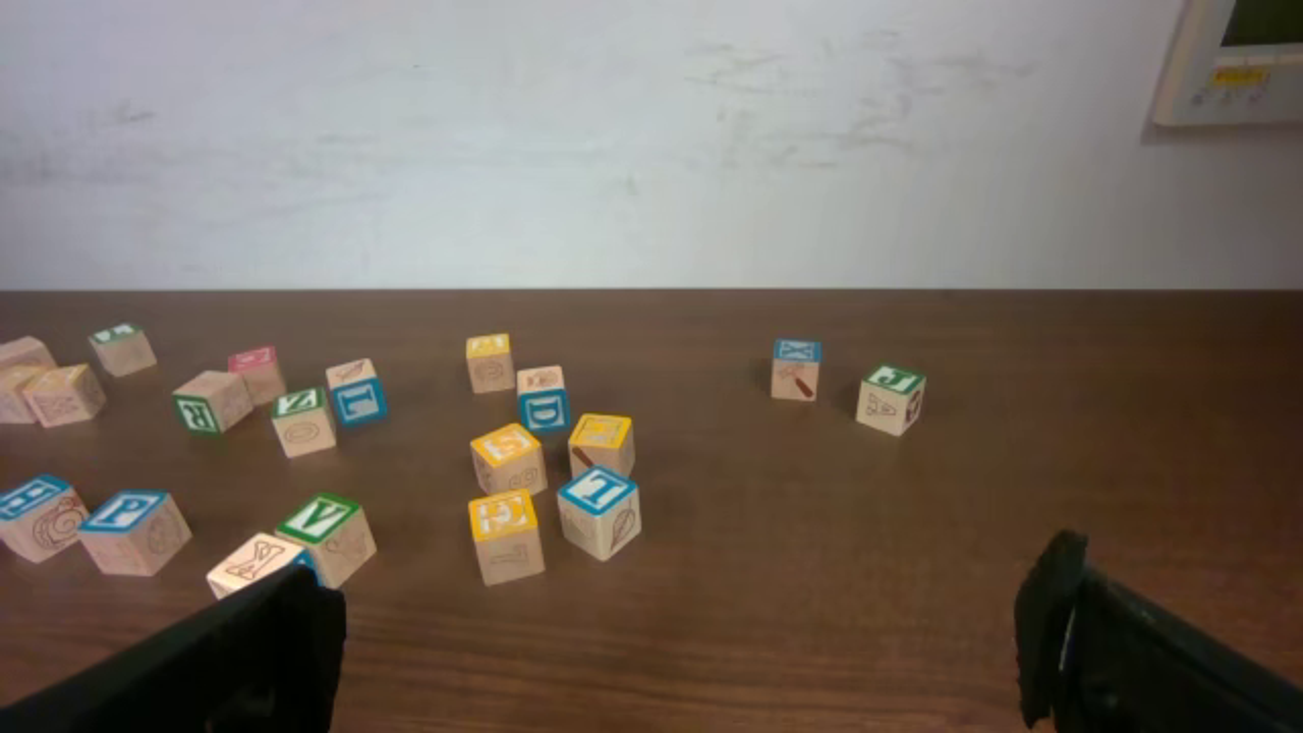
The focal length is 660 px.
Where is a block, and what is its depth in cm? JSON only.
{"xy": [133, 532], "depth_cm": 32.3}
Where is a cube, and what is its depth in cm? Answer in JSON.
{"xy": [599, 497], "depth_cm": 32.6}
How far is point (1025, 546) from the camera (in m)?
0.328
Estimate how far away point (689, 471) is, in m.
0.390
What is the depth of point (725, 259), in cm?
61.3
